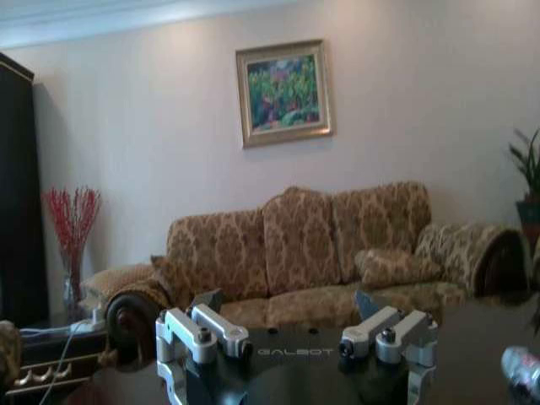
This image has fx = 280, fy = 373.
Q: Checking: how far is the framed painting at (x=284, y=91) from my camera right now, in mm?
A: 2403 millimeters
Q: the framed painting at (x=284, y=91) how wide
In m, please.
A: 0.793 meters
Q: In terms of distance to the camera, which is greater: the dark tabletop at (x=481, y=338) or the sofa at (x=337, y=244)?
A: The sofa
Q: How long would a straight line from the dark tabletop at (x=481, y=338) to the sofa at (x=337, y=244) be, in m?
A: 1.256 meters
